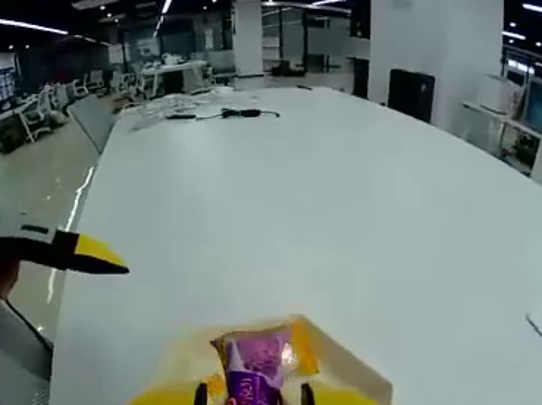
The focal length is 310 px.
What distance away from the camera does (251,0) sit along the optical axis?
5.245 metres

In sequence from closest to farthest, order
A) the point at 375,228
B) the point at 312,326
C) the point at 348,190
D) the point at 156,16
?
the point at 312,326 < the point at 375,228 < the point at 348,190 < the point at 156,16

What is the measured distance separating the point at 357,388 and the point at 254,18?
648.6 cm

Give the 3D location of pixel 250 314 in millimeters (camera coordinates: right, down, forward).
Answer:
(-22, 122, 322)

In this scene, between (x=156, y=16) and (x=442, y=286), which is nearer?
(x=442, y=286)

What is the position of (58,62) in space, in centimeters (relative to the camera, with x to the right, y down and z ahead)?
(-426.5, -311.9, 481.6)

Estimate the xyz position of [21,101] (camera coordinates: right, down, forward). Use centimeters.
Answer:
(-452.3, -210.7, 414.5)

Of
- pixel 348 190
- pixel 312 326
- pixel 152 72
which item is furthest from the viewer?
pixel 152 72

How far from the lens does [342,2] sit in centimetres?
524.7

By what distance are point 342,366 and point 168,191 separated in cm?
46.6

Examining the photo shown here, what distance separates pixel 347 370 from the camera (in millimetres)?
237

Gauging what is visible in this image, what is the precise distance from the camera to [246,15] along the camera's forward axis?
5.349 m

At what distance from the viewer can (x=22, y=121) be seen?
3.905m

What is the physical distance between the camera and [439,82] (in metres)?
2.323

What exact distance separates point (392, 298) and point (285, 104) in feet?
3.538

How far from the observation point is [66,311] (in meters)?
0.311

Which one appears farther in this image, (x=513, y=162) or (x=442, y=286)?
(x=513, y=162)

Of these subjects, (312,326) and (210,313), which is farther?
(210,313)

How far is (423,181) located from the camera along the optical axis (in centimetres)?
63.7

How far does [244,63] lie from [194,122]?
5291 millimetres

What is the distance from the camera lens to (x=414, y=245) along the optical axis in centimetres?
43.2

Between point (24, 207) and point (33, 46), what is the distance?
467.9 cm

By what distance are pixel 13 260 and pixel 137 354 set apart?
16.0 cm
